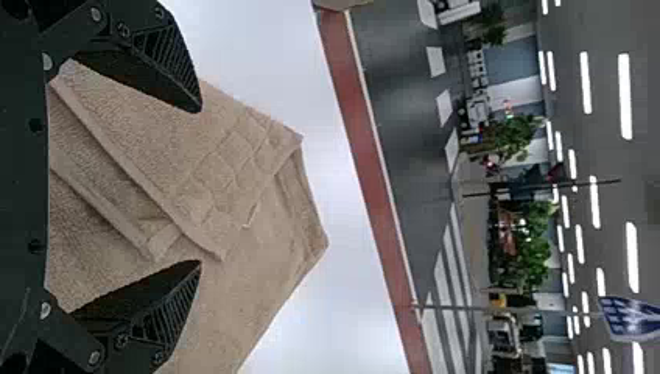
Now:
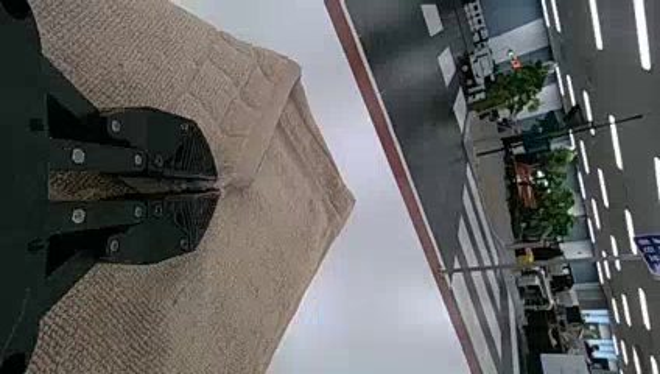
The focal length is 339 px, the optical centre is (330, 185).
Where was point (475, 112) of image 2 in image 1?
[466, 154]
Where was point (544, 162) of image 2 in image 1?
[526, 212]
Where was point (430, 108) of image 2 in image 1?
[423, 145]
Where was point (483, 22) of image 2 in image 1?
[484, 70]
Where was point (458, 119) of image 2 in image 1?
[448, 158]
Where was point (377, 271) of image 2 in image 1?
[341, 297]
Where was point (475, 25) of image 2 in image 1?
[476, 72]
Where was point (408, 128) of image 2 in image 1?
[399, 162]
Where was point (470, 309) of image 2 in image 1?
[438, 347]
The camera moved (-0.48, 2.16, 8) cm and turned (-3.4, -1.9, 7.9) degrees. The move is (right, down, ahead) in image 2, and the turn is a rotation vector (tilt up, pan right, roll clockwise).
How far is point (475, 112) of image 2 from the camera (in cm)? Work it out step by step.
Same point in image 1: (466, 154)
Lens distortion: small
Without the rotation = (466, 154) rotated by (3.4, 1.9, -7.9) degrees = (473, 113)
Disparity in x = 473 - 475 = -2 px, too small to triangulate
Depth ≈ 787.1 cm
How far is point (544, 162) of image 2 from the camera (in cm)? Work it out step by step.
Same point in image 1: (526, 212)
Lens distortion: small
Without the rotation = (526, 212) rotated by (3.4, 1.9, -7.9) degrees = (542, 164)
Disparity in x = 542 - 544 = -2 px, too small to triangulate
Depth ≈ 1057.7 cm
